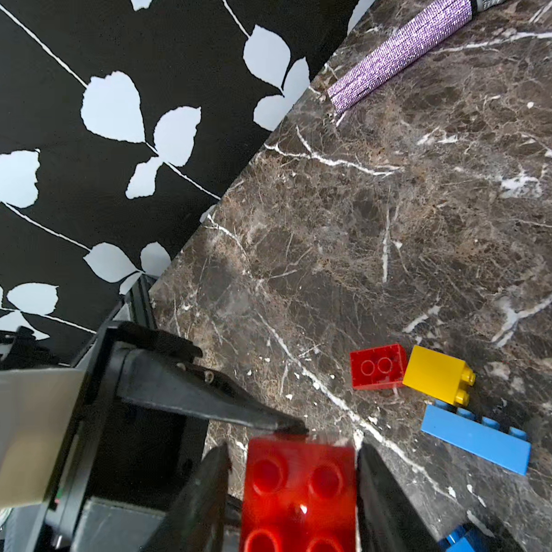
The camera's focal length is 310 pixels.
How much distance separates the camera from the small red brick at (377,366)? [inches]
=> 11.0 inches.
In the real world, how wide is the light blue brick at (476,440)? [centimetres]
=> 2.4 centimetres.
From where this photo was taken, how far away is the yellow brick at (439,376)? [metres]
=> 0.238 metres.
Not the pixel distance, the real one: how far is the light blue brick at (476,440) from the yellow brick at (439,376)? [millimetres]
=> 45 millimetres.
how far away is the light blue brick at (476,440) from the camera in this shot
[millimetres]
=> 211 millimetres.
